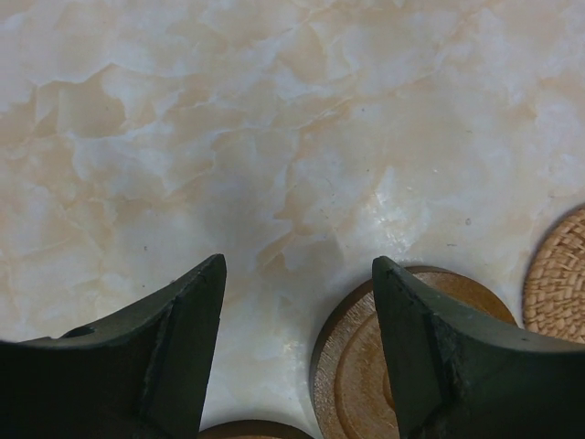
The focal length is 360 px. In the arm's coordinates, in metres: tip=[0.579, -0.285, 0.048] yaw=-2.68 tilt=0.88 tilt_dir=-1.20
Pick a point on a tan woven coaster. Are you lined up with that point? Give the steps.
Tan woven coaster: pixel (553, 285)
Going straight down, the gripper lands at: (295, 260)
Error right in the picture ≈ 0.136 m
Error up in the picture ≈ -0.015 m
Picture right, in the arm's axes = (cos(yaw), sin(yaw)) = (cos(-2.68), sin(-2.68)) = (-0.895, -0.445)
Picture up, in the arm's axes = (-sin(yaw), cos(yaw)) = (0.445, -0.895)
Move = error right × picture right + error up × picture up = 0.136 × (-0.895, -0.445) + (-0.015) × (0.445, -0.895) = (-0.128, -0.047) m
Goal = tip + move = (0.579, -0.285) + (-0.128, -0.047) = (0.451, -0.332) m
Length of the move = √((-0.128)² + (-0.047)²) = 0.136 m
Lined up (within 0.02 m)? 0.136 ≥ 0.02, so no
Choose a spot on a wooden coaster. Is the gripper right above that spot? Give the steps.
Wooden coaster: pixel (352, 395)
Going straight down, the gripper lands at: (295, 260)
Error right in the picture ≈ 0.027 m
Error up in the picture ≈ -0.063 m
Picture right, in the arm's axes = (cos(yaw), sin(yaw)) = (cos(-2.68), sin(-2.68)) = (-0.895, -0.445)
Picture up, in the arm's axes = (-sin(yaw), cos(yaw)) = (0.445, -0.895)
Move = error right × picture right + error up × picture up = 0.027 × (-0.895, -0.445) + (-0.063) × (0.445, -0.895) = (-0.052, 0.044) m
Goal = tip + move = (0.579, -0.285) + (-0.052, 0.044) = (0.527, -0.241) m
Length of the move = √((-0.052)² + 0.044²) = 0.068 m
Lined up (within 0.02 m)? 0.068 ≥ 0.02, so no
